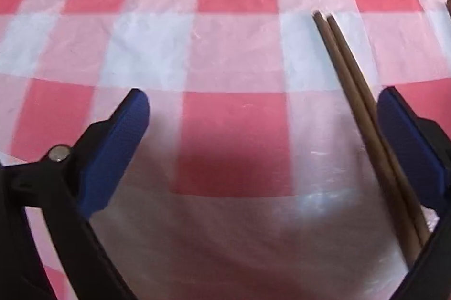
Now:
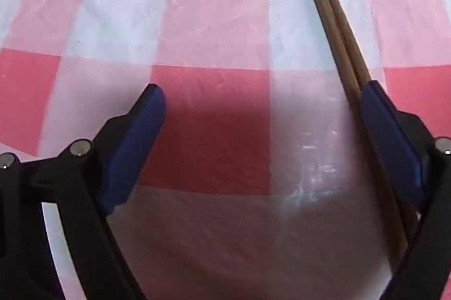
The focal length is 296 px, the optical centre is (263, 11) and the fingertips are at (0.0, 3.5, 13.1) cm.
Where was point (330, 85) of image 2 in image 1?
[337, 102]
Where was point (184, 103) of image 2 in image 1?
[213, 122]
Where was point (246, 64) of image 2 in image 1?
[266, 88]
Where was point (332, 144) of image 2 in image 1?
[342, 151]
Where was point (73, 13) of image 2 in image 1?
[103, 48]
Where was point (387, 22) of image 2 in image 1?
[383, 46]
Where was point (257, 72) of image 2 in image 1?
[275, 94]
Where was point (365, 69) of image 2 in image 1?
[367, 88]
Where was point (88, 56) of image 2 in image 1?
[122, 86]
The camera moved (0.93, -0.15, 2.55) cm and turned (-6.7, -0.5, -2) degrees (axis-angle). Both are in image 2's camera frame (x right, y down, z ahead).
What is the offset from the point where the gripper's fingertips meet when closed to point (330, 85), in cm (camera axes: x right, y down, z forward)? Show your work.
Match in image 1: (337, 102)
Lens distortion: too large to triangulate
Depth ≈ 13.2 cm
Right of the camera ≈ 3.1 cm
Down from the camera ≈ 3.5 cm
From the fingertips = (right, down, depth) - fingertips = (3.1, 3.5, 13.2) - (0.0, 3.5, 13.1) = (3.1, 0.0, 0.1) cm
Between the fingers? maybe
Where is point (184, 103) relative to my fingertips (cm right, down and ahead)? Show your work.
Match in image 1: (213, 122)
Lens distortion: small
Corrected for the turn = (213, 122) rotated by (6.7, 0.5, 2) degrees = (214, 82)
Shift in x = 214 - 184 = 30 px
Pixels from centre = 214 - 263 = -49 px
Depth = (focal length · move right - pixels from centre · move ahead) / shift = (296 · 0.93 - (-49) · 2.55) / 30 = (275.28 - (-124.95)) / 30 = 400.23 / 30 = 13.3 cm
Right of the camera ≈ -3.8 cm
Down from the camera ≈ 4.4 cm
From the fingertips = (right, down, depth) - fingertips = (-3.8, 4.4, 13.3) - (0.0, 3.5, 13.1) = (-3.8, 0.9, 0.2) cm
Between the fingers? maybe
